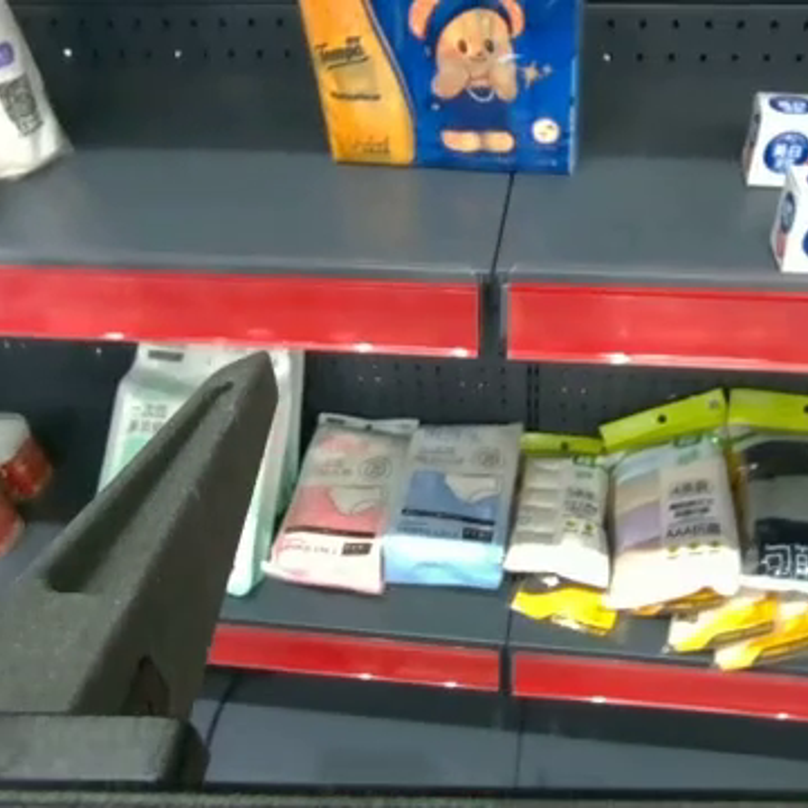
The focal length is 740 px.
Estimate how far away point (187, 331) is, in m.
0.419
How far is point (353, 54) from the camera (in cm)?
42.9
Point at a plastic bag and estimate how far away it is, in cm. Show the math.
Location: (445, 535)
Edges: (399, 496), (511, 511)
Size in the image = sqrt((511 - 399)^2 + (511 - 496)^2) = 113 px
True size: about 11.2 cm
Distance from the camera = focal length * true size / size in the image = 740 * 11.2 / 113 = 73.3 cm
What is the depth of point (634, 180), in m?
0.454
